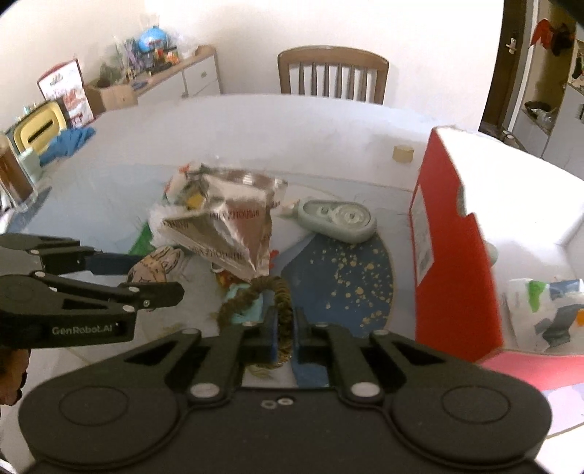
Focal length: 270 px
<question>Which object has the greater depth, point <84, 261> or the grey tape dispenser? Reply in plain English.</question>
<answer>The grey tape dispenser, I'd say.</answer>
<question>How far is the silver snack bag at <226, 226> away from point <218, 29>? Reply in plain English.</question>
<answer>approx 122.2 centimeters</answer>
<question>What is the depth value of point <317, 20>? Reply in plain English.</question>
<answer>Roughly 81.2 centimeters from the viewpoint.</answer>
<question>Find the red open box. Give the pixel, then the depth in centimetres.</question>
<answer><453, 263>, 15.3 centimeters</answer>
<question>How far off is point <195, 261> from whoever took this picture? Reply in plain English.</question>
<answer>25.9 centimeters.</answer>
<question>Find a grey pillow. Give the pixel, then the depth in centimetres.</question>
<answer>I'd need a view that shows the grey pillow, and this one doesn't.</answer>
